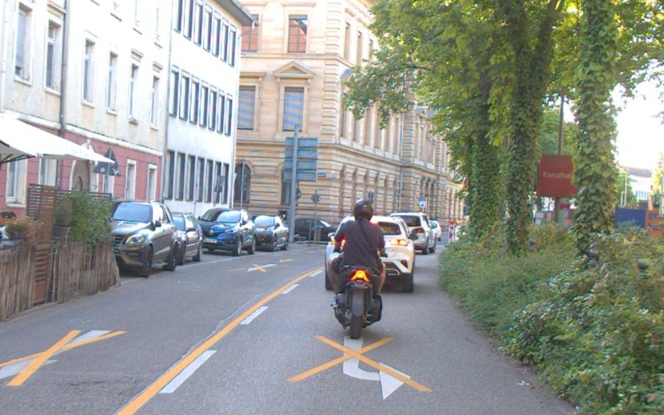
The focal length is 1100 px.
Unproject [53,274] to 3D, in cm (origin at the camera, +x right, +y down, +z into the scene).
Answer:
(-459, 105, 1787)

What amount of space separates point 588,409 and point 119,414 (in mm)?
3460

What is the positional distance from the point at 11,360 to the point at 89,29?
25.2 meters

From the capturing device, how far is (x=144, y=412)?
8.29 m

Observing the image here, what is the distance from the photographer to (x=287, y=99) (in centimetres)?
7168

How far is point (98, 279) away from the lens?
66.1ft

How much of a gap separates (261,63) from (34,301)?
5620cm

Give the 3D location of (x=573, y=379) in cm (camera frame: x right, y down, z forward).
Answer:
(202, 138, 933)

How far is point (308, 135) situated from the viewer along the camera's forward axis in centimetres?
7121

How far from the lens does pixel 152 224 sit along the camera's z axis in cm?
2551

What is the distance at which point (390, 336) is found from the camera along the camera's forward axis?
14.0 meters

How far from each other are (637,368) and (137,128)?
35.6 metres

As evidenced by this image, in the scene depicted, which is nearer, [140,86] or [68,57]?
[68,57]

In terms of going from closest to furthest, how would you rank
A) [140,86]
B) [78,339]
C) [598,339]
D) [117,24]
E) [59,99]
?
[598,339] < [78,339] < [59,99] < [117,24] < [140,86]

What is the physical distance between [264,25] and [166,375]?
63.2 meters

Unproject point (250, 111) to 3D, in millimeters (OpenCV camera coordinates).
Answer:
(-5397, -6056, 72290)

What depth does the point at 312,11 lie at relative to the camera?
71277 mm

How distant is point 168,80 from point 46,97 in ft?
48.3

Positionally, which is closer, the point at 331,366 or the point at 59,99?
the point at 331,366

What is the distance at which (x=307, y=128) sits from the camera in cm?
7128

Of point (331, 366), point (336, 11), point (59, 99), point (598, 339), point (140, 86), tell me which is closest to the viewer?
point (598, 339)

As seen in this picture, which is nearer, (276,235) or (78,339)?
(78,339)

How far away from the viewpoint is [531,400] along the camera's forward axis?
9.32 m
